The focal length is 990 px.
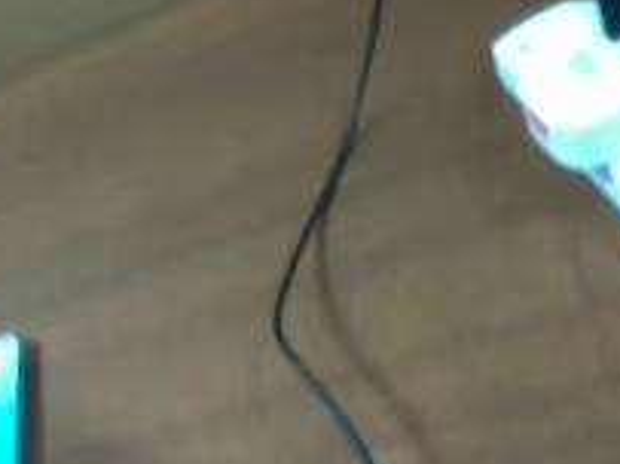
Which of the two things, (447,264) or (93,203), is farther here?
(93,203)

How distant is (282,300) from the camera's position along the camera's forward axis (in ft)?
1.519

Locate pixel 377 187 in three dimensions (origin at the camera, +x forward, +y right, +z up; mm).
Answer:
(492, 31, 22)

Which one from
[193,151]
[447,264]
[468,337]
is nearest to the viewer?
[468,337]

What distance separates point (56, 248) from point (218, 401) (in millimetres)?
165

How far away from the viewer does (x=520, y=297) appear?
42.1 cm

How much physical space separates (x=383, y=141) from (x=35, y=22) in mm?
292

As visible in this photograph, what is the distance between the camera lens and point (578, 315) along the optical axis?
0.406 meters

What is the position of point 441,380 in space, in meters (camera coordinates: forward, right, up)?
(0.408, 0.051, -0.060)

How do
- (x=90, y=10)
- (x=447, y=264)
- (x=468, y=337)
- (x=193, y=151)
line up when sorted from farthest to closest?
1. (x=90, y=10)
2. (x=193, y=151)
3. (x=447, y=264)
4. (x=468, y=337)

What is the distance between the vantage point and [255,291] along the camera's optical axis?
1.559ft

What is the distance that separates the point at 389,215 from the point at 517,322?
0.296 ft

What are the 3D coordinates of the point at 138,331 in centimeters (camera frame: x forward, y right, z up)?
(48.4, -8.5, -4.9)

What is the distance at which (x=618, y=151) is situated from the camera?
0.411 metres

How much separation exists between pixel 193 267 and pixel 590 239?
190mm

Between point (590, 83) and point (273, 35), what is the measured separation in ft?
0.827

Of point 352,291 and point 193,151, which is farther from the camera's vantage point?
point 193,151

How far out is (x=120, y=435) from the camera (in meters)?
0.445

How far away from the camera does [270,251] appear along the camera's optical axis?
0.488 m

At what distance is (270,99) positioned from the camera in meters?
0.568

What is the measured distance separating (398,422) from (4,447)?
186mm

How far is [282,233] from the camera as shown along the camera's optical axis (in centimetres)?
49.4
